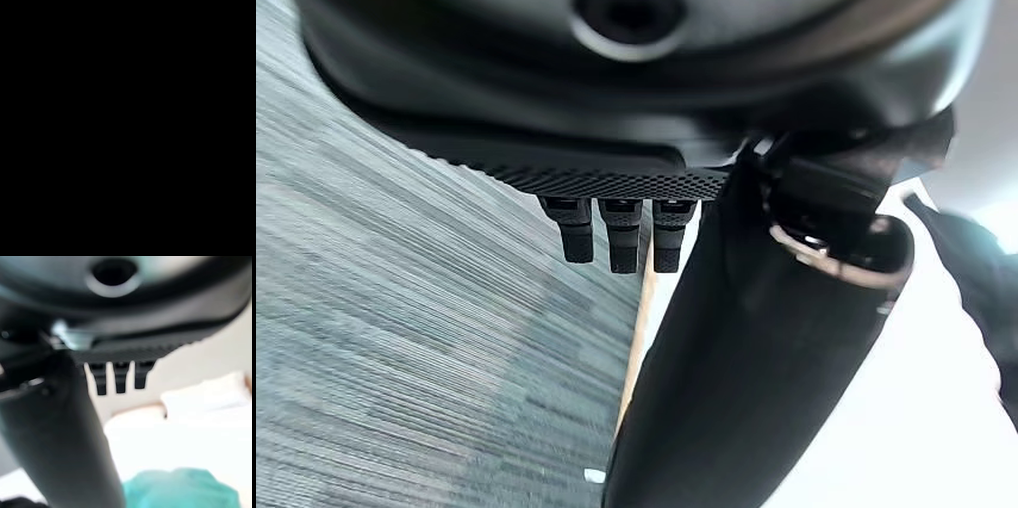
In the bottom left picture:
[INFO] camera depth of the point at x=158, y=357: 81 millimeters
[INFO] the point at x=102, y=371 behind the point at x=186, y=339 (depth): 68 millimeters
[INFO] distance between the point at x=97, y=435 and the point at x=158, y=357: 48 millimeters
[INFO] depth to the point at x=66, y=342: 53 millimeters
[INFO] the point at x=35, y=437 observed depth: 52 millimeters
